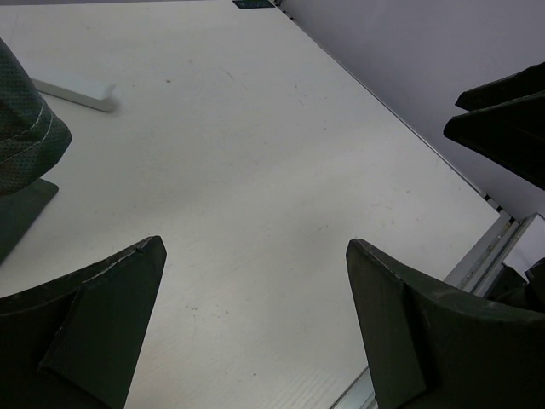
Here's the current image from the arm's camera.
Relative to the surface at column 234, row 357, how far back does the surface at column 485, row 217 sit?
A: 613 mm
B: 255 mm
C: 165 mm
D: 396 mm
B
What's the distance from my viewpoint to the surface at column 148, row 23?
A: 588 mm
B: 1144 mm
A
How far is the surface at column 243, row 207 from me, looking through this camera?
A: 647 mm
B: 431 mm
B
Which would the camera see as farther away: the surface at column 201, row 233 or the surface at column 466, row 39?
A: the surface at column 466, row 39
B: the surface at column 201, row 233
A
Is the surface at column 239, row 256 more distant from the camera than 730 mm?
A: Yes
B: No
B
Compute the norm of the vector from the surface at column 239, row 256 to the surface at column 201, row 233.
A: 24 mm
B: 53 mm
B
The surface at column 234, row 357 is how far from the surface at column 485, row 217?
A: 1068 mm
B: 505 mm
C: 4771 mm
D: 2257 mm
B
